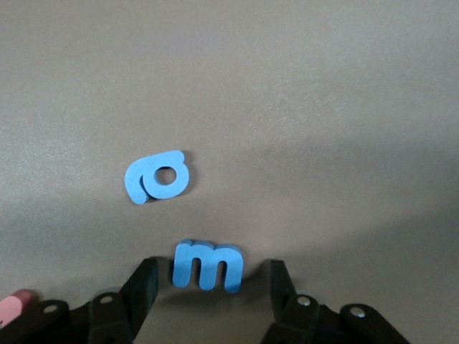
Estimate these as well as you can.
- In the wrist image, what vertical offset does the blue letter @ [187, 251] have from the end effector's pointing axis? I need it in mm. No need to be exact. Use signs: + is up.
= +24
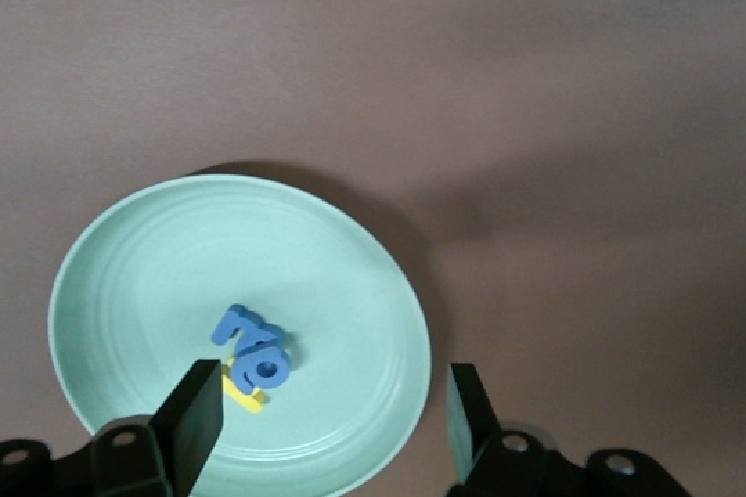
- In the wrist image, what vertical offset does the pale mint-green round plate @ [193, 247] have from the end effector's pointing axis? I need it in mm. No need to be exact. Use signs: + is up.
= +26
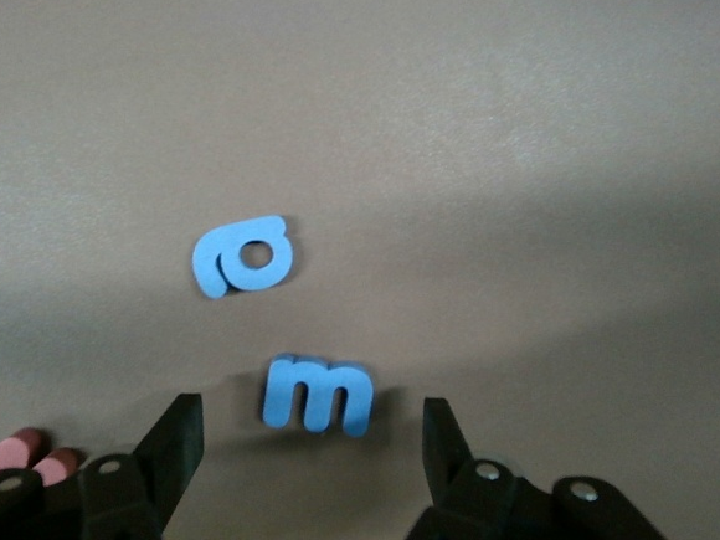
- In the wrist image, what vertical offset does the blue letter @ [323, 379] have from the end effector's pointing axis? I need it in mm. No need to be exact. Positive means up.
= +17
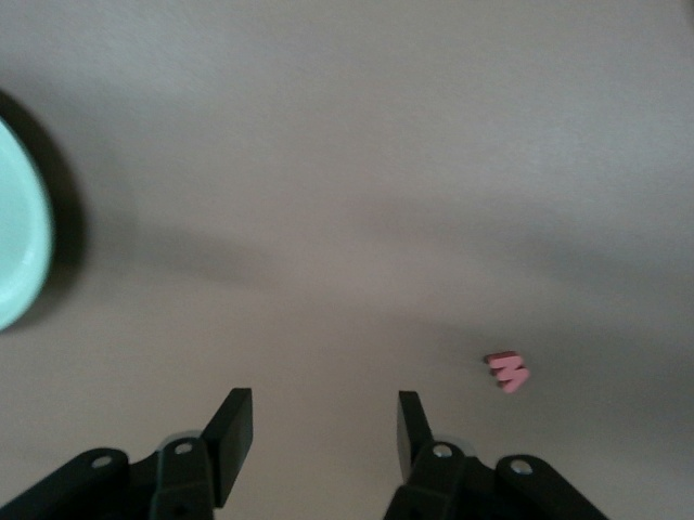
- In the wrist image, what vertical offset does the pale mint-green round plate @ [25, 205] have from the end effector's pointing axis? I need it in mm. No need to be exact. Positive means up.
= +93
